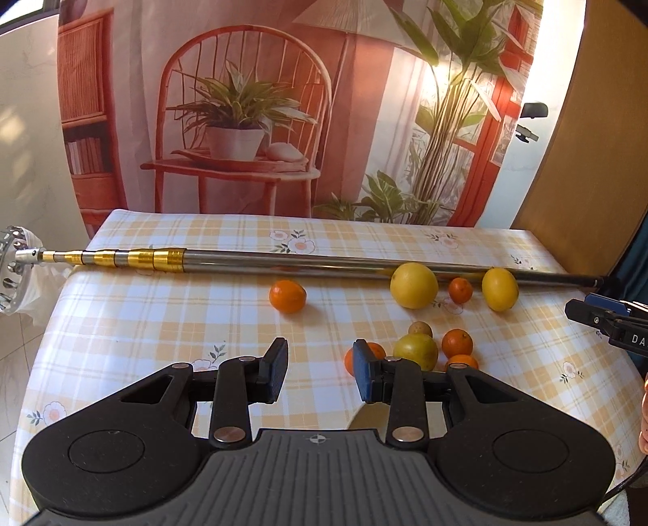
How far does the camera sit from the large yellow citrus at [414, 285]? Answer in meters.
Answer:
0.337 metres
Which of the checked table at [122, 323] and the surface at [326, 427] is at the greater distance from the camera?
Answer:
the checked table at [122, 323]
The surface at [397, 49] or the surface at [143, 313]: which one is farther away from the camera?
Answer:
the surface at [397, 49]
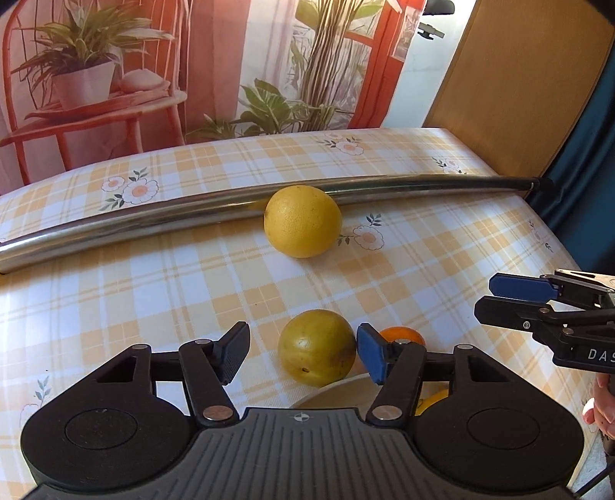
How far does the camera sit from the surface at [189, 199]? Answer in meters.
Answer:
0.212 metres
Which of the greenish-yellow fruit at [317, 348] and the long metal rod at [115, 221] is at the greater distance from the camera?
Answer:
the long metal rod
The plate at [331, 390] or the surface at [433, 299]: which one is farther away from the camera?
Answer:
the surface at [433, 299]
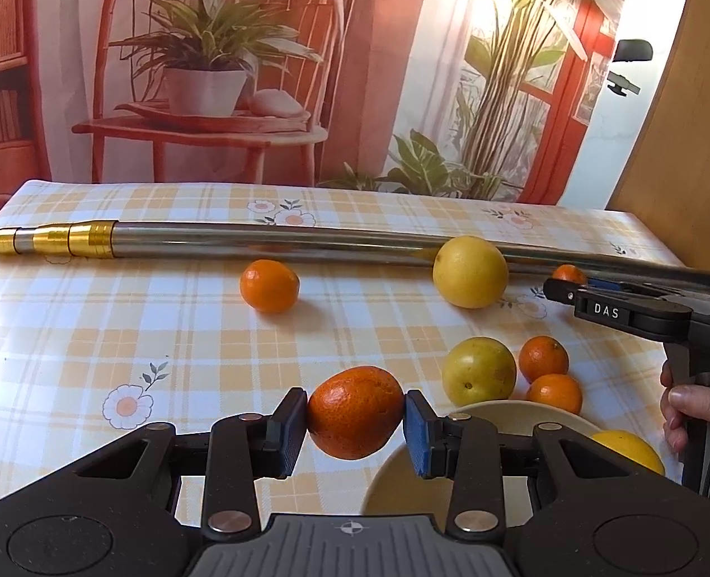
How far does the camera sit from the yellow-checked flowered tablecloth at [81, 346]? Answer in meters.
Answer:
0.229 metres
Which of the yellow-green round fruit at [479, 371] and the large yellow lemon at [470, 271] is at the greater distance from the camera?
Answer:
the large yellow lemon
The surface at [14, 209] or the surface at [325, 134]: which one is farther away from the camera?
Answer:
the surface at [325, 134]
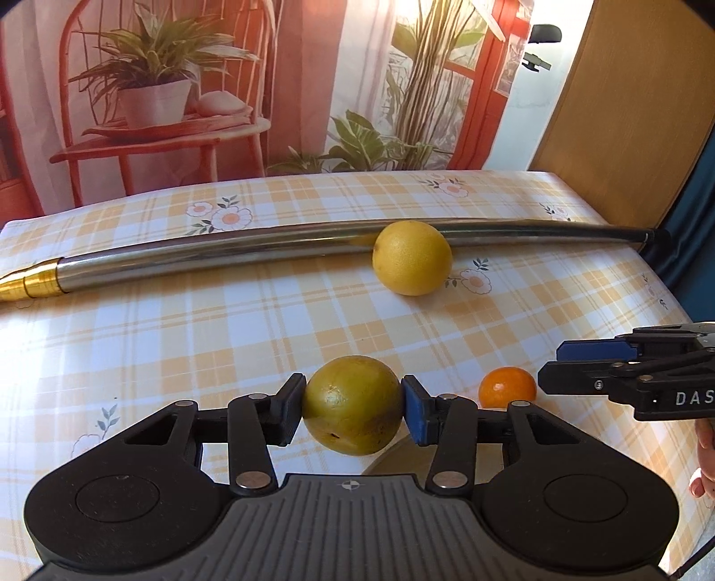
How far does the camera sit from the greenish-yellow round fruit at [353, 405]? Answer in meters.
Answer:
0.122 metres
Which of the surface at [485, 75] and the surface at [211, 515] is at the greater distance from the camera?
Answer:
the surface at [485, 75]
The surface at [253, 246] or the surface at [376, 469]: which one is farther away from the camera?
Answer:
the surface at [253, 246]
